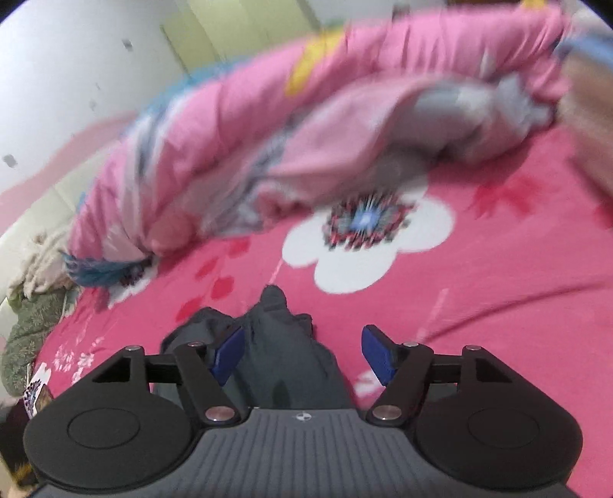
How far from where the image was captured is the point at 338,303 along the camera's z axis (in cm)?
29.8

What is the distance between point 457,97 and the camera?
0.259 meters

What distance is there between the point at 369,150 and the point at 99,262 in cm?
60.8

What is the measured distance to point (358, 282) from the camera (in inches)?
12.04

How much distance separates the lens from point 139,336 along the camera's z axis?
0.422 metres

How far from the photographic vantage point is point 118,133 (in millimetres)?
1224

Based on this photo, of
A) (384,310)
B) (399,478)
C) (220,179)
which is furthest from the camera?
(220,179)

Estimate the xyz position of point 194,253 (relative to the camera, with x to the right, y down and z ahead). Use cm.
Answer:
(-21.9, -2.0, 54.9)

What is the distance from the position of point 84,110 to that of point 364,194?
5.325 feet

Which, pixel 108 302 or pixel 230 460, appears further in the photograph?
pixel 108 302

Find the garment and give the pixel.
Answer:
[276, 307]

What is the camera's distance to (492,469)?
0.035 meters

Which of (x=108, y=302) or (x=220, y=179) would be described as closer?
(x=220, y=179)

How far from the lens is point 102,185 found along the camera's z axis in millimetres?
452

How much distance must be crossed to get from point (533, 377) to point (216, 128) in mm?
498

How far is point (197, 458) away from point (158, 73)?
2.284 meters

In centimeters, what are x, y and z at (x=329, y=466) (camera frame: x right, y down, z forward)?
(0.5, 3.7, 4.3)

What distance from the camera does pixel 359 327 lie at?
0.262 meters
